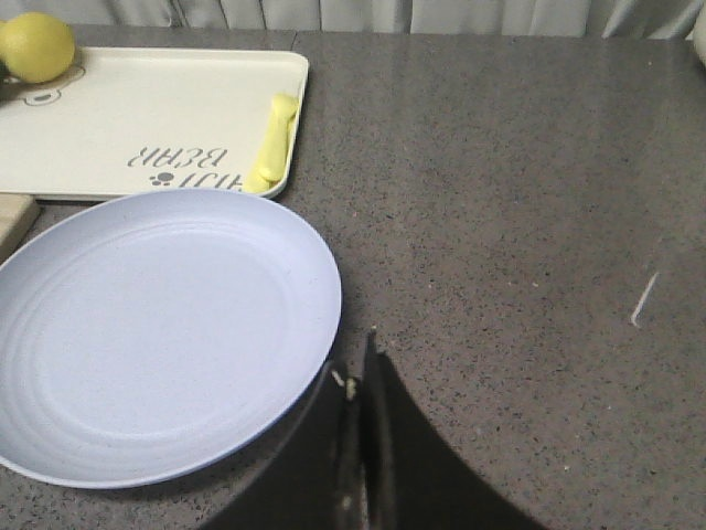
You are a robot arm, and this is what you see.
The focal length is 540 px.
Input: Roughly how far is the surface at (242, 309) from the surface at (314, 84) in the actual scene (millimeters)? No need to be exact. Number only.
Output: 320
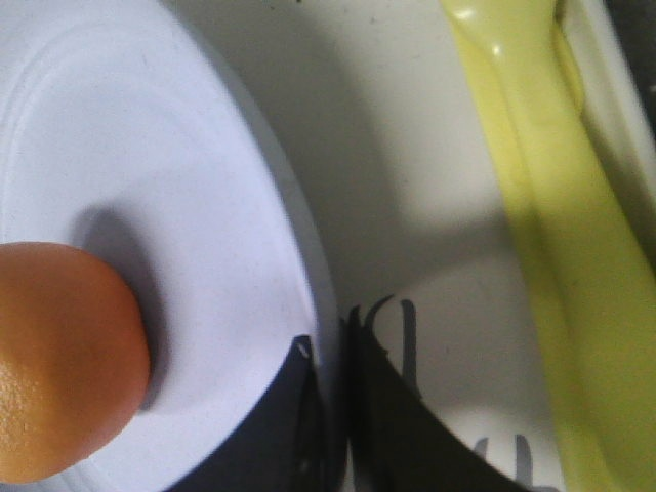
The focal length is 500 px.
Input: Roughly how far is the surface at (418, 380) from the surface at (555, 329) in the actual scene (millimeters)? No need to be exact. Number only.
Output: 38
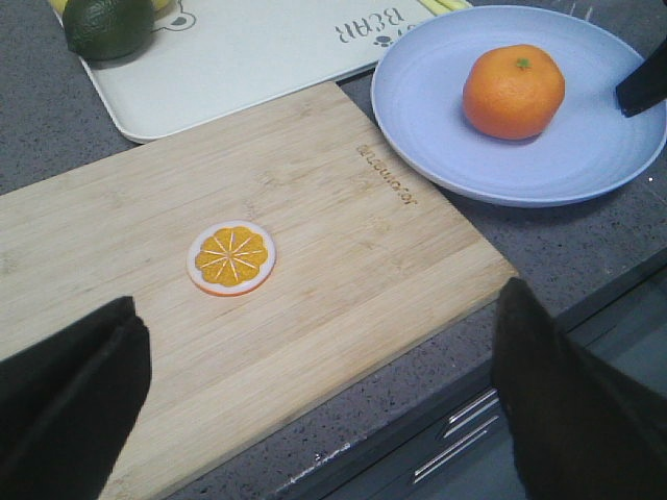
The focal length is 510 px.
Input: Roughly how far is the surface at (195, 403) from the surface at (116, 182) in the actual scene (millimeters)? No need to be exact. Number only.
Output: 179
